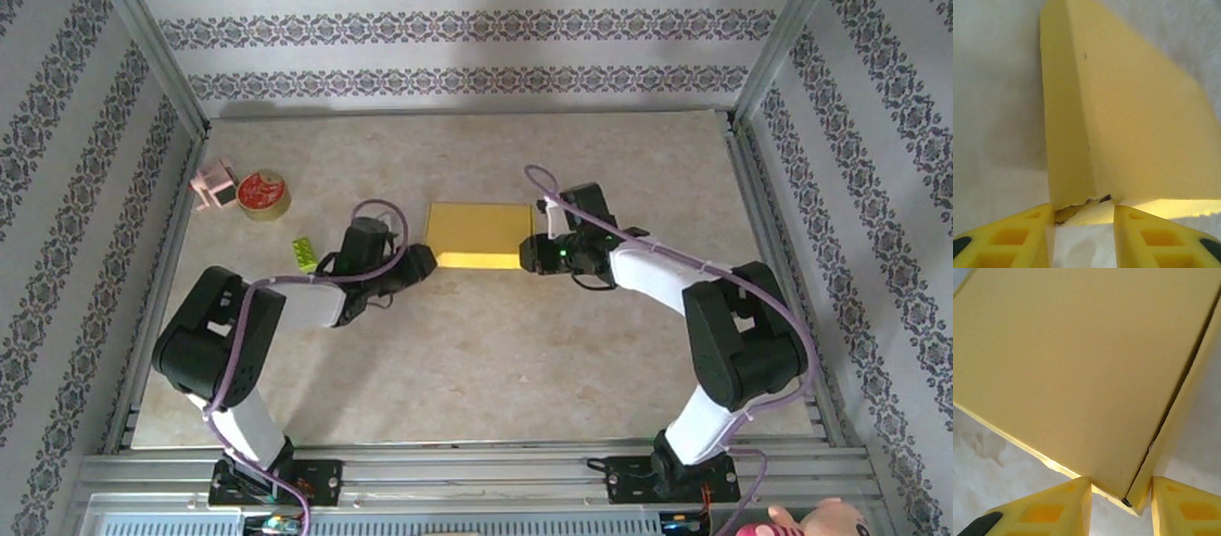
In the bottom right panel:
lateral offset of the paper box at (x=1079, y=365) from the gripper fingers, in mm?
Left by 21 millimeters

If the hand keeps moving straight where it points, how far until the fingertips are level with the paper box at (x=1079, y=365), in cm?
Around 4.6 centimeters

